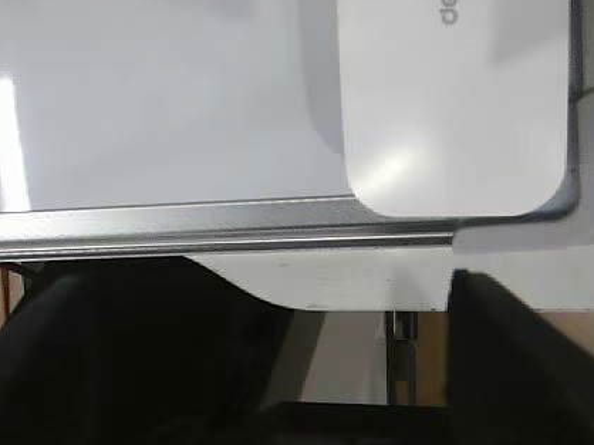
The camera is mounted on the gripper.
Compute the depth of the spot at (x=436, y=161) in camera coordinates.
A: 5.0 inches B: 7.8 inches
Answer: B
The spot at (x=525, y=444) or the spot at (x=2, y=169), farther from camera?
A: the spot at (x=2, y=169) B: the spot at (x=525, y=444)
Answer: A
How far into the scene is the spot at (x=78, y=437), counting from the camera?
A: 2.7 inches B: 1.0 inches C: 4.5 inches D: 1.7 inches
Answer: C
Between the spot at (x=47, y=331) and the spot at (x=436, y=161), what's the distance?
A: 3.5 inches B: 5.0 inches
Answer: B
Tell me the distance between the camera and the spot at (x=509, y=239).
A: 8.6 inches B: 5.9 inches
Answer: A
